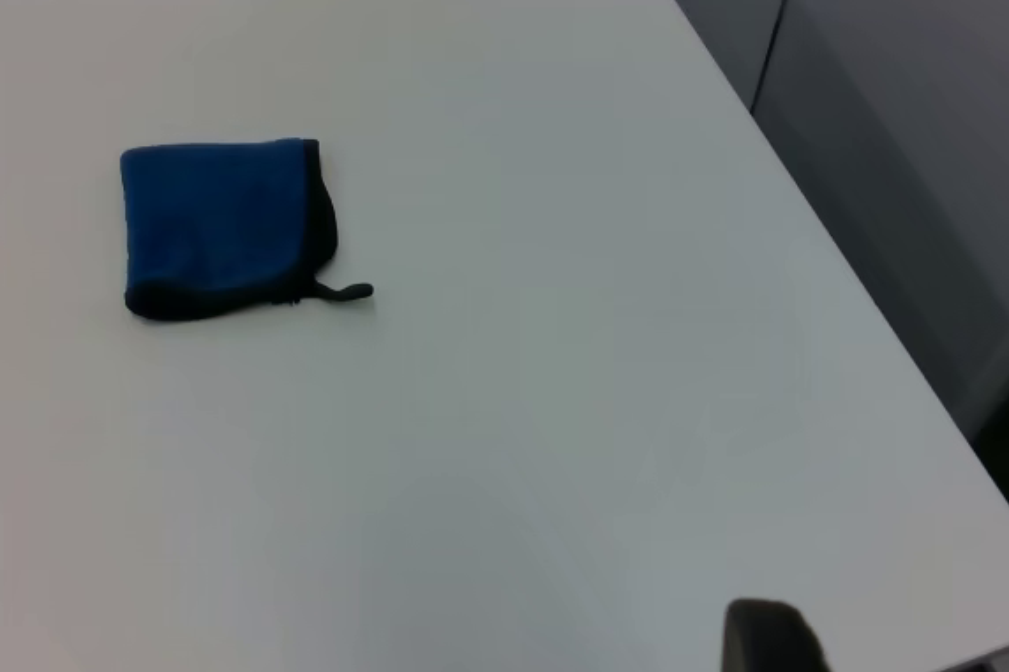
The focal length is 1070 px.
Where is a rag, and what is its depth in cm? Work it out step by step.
Location: (219, 228)
Edges: (127, 235), (335, 224)
Size in the image = √((335 − 127)² + (235 − 224)²) = 208 px
Physical size ≈ 11.1 cm
Depth = focal length × physical size ÷ size in the image = 1070 × 11.1 ÷ 208 = 57.1 cm
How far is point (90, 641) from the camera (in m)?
0.473
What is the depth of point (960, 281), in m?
0.737
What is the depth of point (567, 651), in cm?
47.7
